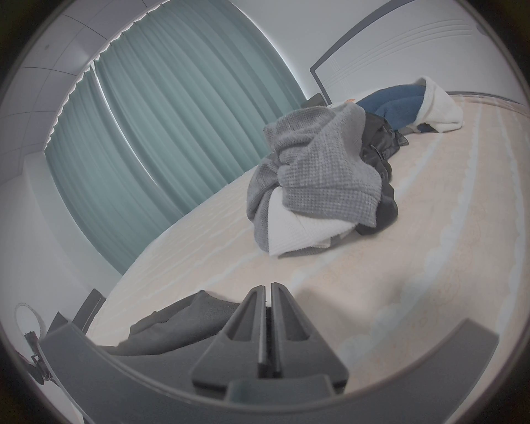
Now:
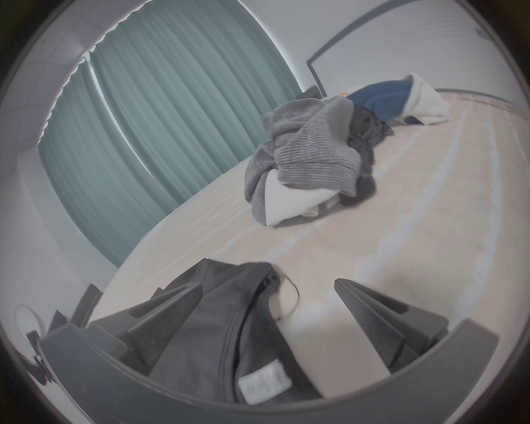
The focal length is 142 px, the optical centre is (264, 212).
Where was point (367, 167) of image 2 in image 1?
[388, 189]
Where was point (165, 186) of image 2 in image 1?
[169, 195]
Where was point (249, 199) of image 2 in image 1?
[252, 218]
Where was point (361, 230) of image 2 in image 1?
[381, 269]
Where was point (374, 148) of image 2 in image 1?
[390, 161]
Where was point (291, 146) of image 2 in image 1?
[298, 166]
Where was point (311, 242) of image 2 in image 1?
[321, 281]
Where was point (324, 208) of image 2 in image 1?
[337, 238]
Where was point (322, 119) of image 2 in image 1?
[336, 131]
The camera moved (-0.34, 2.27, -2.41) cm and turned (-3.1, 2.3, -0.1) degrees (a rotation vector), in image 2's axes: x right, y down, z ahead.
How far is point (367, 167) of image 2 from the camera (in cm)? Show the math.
Same point in image 1: (388, 189)
Lens distortion: too large to triangulate
Depth by eye ≈ 13.4 cm
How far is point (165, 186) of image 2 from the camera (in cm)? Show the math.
Same point in image 1: (169, 195)
Lens distortion: too large to triangulate
Depth by eye ≈ 124.2 cm
